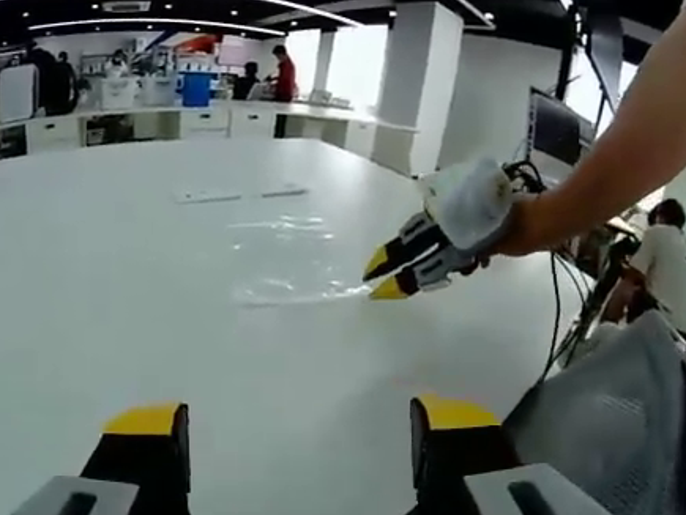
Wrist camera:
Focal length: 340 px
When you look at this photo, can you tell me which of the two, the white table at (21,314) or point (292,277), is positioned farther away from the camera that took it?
point (292,277)
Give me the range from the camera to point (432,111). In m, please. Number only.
4.17
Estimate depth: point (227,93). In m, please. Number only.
3.69
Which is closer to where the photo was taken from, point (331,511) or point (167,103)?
point (331,511)
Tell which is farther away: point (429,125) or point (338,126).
point (429,125)
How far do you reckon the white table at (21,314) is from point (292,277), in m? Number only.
0.33
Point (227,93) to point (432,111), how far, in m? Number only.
2.73
